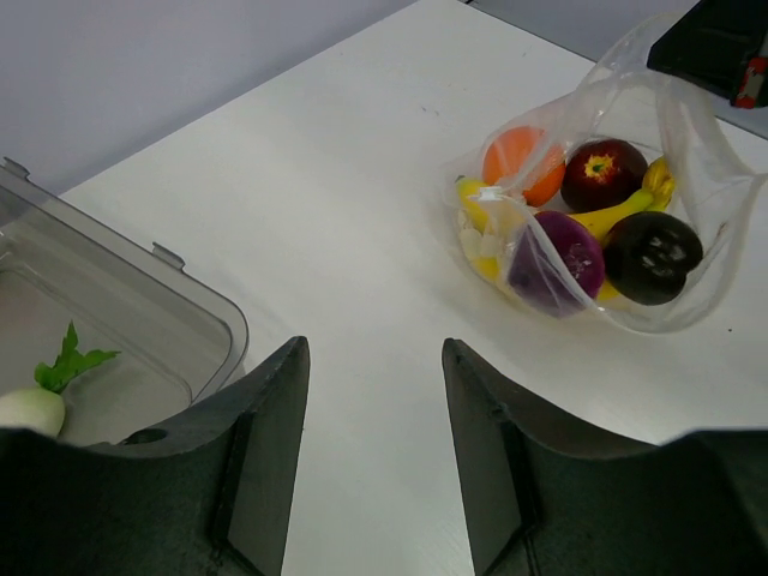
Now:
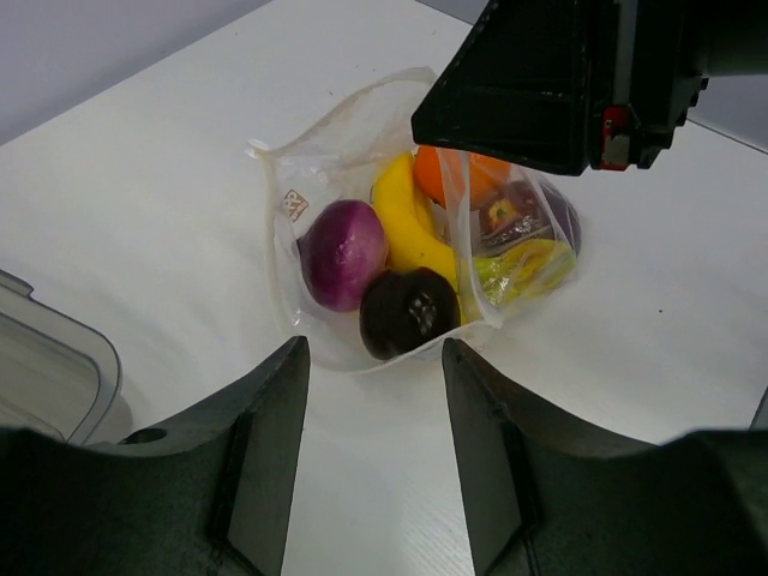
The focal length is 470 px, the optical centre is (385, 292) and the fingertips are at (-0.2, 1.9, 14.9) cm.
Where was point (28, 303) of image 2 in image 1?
[179, 275]
